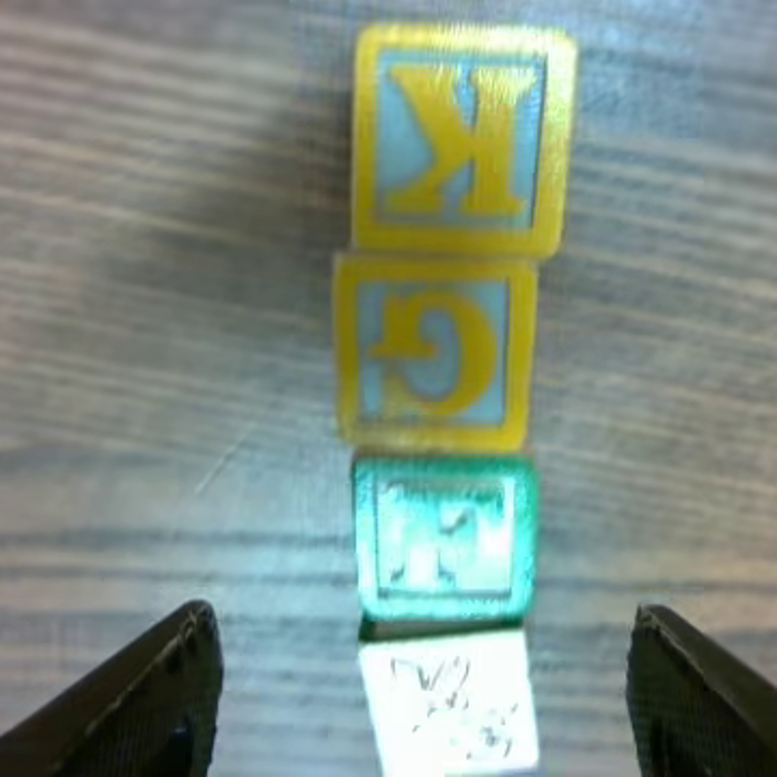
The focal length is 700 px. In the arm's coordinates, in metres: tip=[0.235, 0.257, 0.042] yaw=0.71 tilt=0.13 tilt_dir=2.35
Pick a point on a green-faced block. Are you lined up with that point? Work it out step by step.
Green-faced block: pixel (443, 508)
Where the gripper would land: (422, 562)
Gap right in the picture ~ 0.003 m
Gap up in the picture ~ 0.009 m
Picture right, in the arm's axes = (cos(yaw), sin(yaw)) = (cos(0.71), sin(0.71)) = (0.758, 0.652)
Picture up, in the arm's axes = (-sin(yaw), cos(yaw)) = (-0.652, 0.758)
Move = gap right * picture right + gap up * picture up = 0.003 * (0.758, 0.652) + 0.009 * (-0.652, 0.758) = (-0.004, 0.009) m
Goal = tip + move = (0.235, 0.257) + (-0.004, 0.009) = (0.231, 0.266) m
Distance to move = sqrt((-0.004)**2 + 0.009**2) = 0.010 m
Lined up (within 0.02 m)? 0.010 < 0.02, so yes
